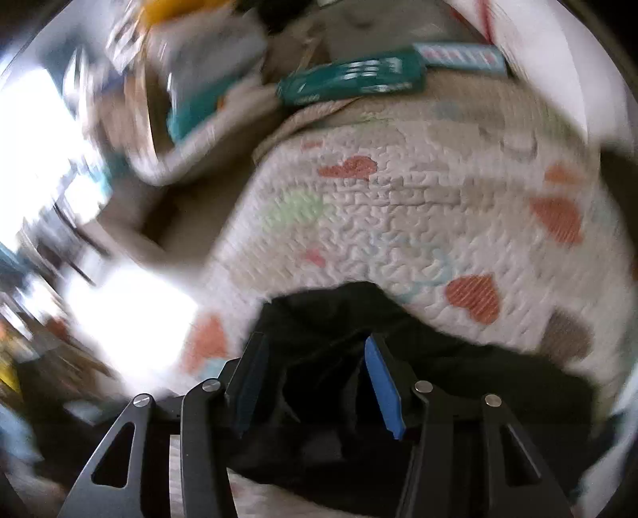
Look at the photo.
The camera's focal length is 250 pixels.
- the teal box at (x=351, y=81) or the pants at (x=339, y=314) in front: The pants.
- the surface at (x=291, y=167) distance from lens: 41 centimetres.
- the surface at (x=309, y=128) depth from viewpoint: 47 centimetres.
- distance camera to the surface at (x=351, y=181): 33 centimetres.
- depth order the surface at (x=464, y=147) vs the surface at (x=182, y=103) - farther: The surface at (x=182, y=103).
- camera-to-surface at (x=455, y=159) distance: 29 centimetres.
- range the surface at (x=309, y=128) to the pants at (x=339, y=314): 43 centimetres.
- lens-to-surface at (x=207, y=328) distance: 30 centimetres.
